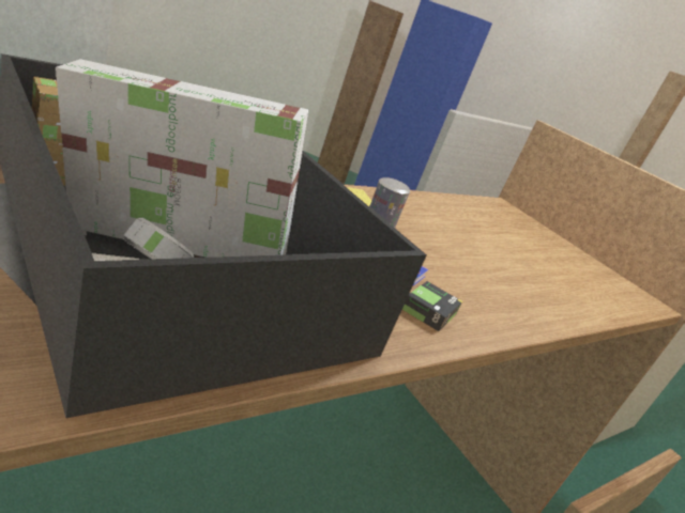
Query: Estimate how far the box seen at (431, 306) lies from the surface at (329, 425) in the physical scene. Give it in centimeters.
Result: I get 104.5 centimeters.
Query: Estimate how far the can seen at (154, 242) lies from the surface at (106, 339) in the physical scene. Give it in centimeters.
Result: I get 18.2 centimeters.
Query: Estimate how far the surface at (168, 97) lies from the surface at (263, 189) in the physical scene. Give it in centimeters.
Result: I get 15.7 centimeters.
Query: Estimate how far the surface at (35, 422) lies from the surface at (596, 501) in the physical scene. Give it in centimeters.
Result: I get 150.4 centimeters.
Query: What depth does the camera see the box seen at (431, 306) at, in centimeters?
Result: Estimated at 85.7 centimeters.
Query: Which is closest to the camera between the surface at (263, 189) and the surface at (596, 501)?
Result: The surface at (263, 189) is the nearer one.
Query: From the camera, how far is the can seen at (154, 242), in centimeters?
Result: 62.8 centimeters or so.
